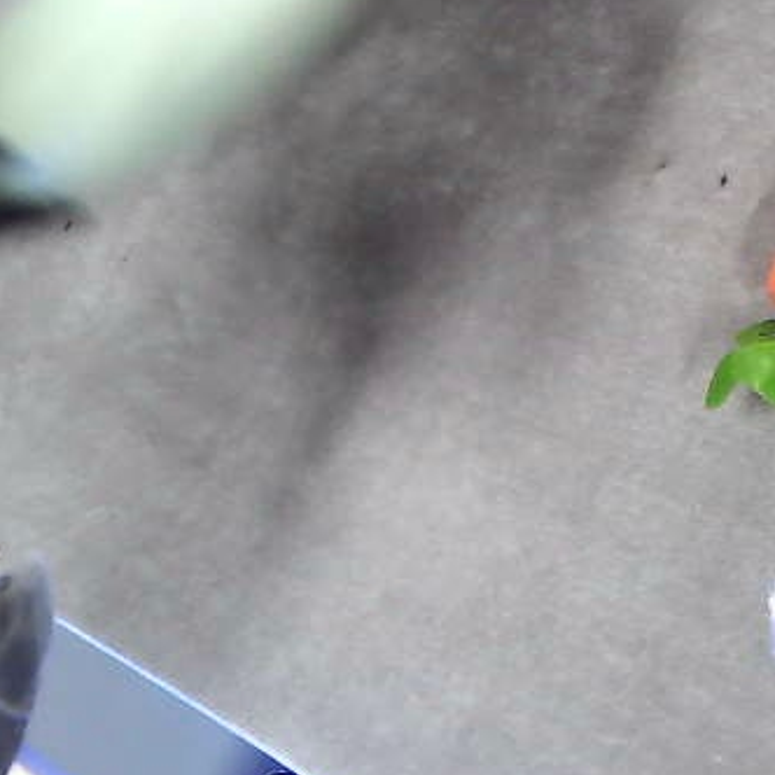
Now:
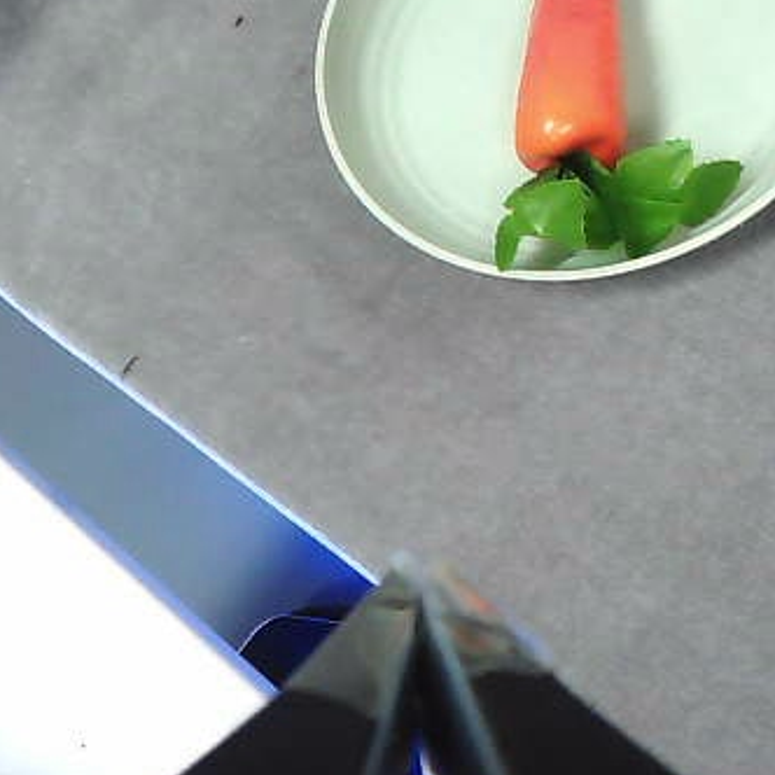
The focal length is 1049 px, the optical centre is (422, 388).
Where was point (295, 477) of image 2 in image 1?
[146, 636]
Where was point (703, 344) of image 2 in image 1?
[490, 447]
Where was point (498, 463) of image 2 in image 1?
[324, 591]
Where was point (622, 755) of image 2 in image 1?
on the gripper
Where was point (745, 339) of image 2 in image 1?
[525, 437]
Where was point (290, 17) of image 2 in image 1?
[111, 214]
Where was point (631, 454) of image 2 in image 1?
[439, 561]
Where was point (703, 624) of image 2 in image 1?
[518, 713]
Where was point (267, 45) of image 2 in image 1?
[93, 242]
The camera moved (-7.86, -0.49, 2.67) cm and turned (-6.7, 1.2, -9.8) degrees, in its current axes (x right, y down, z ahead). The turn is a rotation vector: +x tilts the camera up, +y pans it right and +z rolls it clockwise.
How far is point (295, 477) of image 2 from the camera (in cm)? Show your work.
In image 1: (146, 636)
Lens distortion: small
Corrected for the turn = (146, 636) rotated by (6.7, -1.2, 9.8) degrees = (100, 460)
Disparity in x = 100 − 295 = -195 px
Pixels from centre = 100 − 422 = -322 px
Depth = (focal length × move right − pixels from centre × move ahead) / disparity = (1049 × (-7.86) − (-322) × 2.67) / (-195) = (-8245.14 − (-859.74)) / (-195) = -7385.4 / (-195) = 37.9 cm
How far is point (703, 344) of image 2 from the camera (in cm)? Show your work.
In image 1: (490, 447)
Lens distortion: small
Corrected for the turn = (490, 447) rotated by (6.7, -1.2, 9.8) degrees = (467, 334)
Disparity in x = 467 − 703 = -236 px
Pixels from centre = 467 − 422 = 45 px
Depth = (focal length × move right − pixels from centre × move ahead) / disparity = (1049 × (-7.86) − 45 × 2.67) / (-236) = (-8245.14 − 120.15) / (-236) = -8365.29 / (-236) = 35.4 cm
